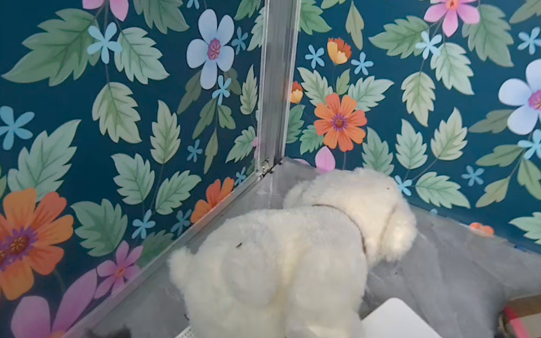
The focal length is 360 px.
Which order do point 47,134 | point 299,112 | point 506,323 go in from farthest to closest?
1. point 299,112
2. point 506,323
3. point 47,134

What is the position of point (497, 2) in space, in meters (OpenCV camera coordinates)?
(0.266, -0.183, 0.383)

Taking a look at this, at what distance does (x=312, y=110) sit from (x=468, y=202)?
264mm

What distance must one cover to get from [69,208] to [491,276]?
1.475 ft

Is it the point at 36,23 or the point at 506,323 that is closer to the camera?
the point at 36,23

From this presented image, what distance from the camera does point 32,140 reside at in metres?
0.300

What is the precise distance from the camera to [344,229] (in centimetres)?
30.0

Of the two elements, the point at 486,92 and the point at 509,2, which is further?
the point at 486,92

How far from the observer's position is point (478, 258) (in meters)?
0.432

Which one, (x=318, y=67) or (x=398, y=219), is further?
(x=318, y=67)

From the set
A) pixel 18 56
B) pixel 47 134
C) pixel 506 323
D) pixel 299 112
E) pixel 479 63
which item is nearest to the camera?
pixel 18 56

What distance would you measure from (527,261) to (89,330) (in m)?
0.491

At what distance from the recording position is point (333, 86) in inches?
20.92

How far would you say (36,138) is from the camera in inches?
11.92

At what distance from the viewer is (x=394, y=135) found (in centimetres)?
50.8

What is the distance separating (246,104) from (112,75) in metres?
0.223

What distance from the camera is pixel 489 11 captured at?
0.390 meters

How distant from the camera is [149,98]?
1.253ft

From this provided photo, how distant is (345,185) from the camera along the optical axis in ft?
1.194

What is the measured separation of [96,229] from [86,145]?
83 mm

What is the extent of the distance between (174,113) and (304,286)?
0.825 ft

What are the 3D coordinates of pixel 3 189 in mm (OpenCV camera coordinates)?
(-192, 12, 295)

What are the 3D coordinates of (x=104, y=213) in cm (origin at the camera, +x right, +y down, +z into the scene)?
(-15.8, 3.9, 38.1)
